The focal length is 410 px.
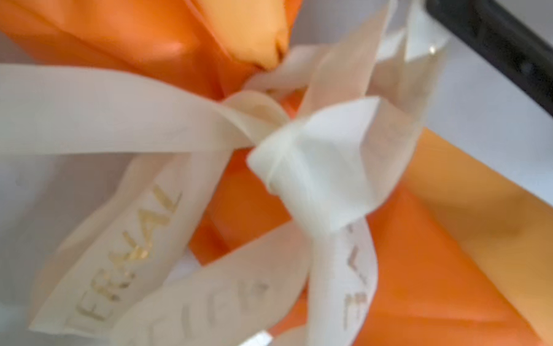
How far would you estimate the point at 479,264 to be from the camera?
0.302 feet

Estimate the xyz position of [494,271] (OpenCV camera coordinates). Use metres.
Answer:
(0.049, 0.021, 0.090)

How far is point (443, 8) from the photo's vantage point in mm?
108

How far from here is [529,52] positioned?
104 mm

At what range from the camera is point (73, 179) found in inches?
5.31

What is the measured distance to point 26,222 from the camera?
0.13 m

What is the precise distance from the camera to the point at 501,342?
0.09m

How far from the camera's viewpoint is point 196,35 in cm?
11.8

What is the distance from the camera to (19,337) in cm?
13.1

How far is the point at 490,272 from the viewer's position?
3.57 inches
